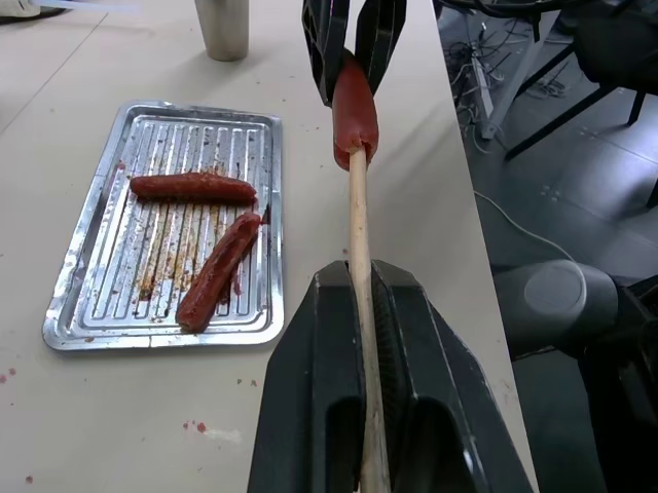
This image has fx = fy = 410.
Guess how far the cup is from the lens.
394 mm
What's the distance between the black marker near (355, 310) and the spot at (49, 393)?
This image doesn't seem to have a black marker in it.
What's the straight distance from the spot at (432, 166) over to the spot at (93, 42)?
389 mm
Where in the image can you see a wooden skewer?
(356, 236)
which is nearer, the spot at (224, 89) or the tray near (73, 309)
the tray near (73, 309)
